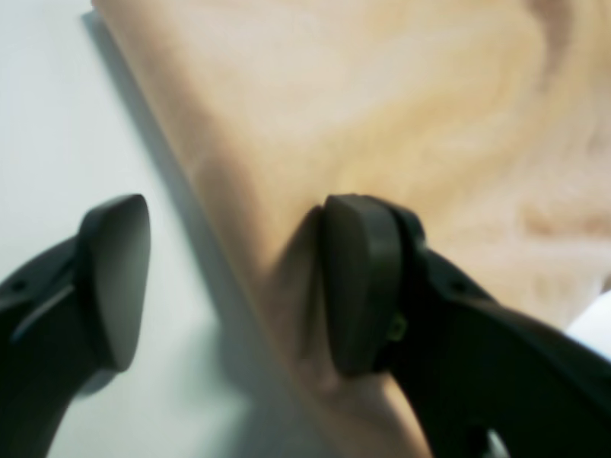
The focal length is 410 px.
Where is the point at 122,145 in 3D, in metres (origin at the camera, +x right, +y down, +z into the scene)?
(-0.058, -0.026, 0.124)

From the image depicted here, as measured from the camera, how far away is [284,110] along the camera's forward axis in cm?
13.7

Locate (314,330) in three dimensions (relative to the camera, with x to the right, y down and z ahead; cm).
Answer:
(0.2, 2.6, 10.5)

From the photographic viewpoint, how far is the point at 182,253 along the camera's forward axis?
0.393ft

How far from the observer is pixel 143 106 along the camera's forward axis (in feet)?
0.43

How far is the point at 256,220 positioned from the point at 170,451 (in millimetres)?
63

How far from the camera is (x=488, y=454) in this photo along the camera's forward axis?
71 millimetres

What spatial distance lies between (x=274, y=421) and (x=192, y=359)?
1.12 inches

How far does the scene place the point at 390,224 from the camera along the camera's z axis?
0.272 ft

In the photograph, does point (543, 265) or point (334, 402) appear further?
point (543, 265)

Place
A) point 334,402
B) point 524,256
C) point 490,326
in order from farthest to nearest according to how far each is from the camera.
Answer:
point 524,256
point 334,402
point 490,326

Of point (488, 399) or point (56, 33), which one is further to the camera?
point (56, 33)

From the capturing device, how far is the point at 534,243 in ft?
0.47

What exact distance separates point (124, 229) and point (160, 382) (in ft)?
0.15

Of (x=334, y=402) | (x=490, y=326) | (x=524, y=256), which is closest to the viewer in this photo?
(x=490, y=326)

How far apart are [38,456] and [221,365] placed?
0.05 metres

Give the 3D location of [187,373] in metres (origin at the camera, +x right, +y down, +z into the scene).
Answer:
(-0.032, 0.040, 0.108)

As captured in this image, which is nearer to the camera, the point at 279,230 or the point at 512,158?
the point at 279,230

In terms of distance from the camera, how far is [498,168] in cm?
16.5

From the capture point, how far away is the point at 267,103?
0.14 meters

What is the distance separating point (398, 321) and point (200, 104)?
0.09m

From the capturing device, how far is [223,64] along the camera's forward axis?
0.437 ft

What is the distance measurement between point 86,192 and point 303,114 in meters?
0.07
